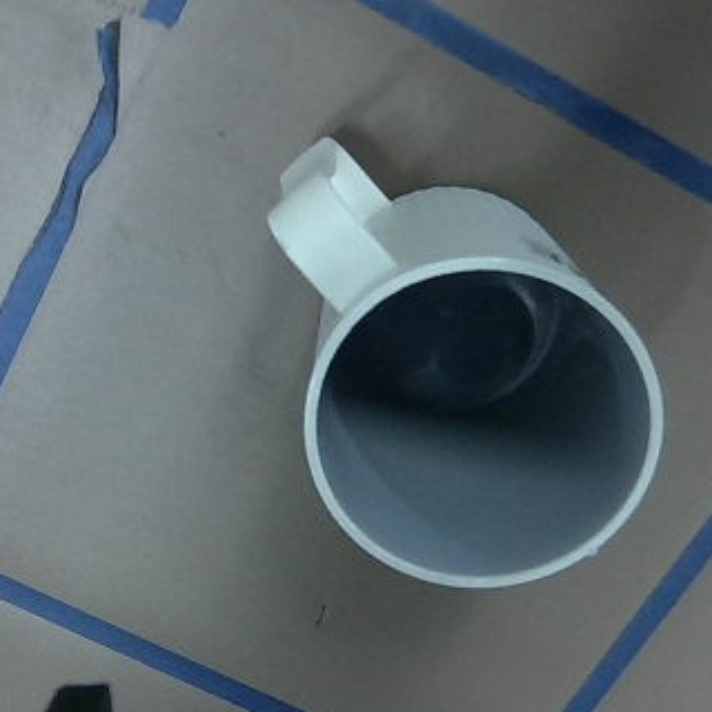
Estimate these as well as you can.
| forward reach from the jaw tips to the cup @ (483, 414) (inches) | 7.0 |
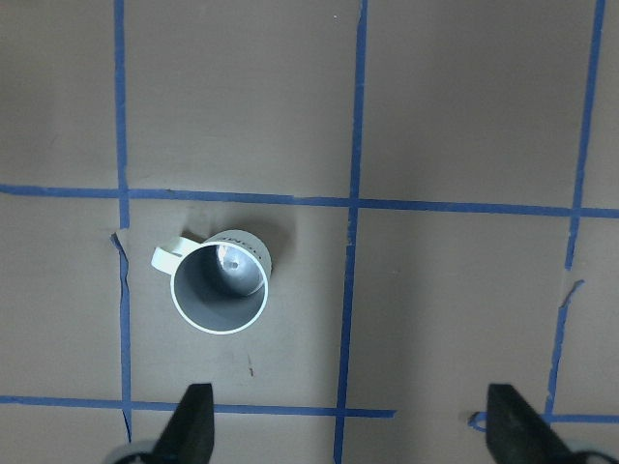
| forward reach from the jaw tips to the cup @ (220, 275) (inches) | 12.7 |
